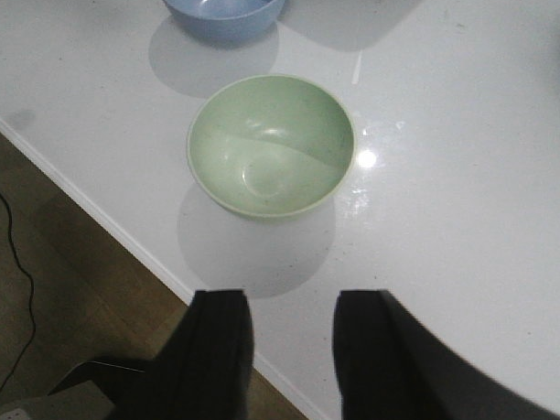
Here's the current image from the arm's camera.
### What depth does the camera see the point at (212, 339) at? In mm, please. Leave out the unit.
93

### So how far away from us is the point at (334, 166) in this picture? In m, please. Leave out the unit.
0.379

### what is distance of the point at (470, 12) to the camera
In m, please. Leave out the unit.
0.495

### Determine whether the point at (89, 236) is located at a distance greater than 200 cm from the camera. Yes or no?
No

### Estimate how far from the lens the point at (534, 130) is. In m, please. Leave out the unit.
0.428

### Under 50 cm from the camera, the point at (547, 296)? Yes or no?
Yes

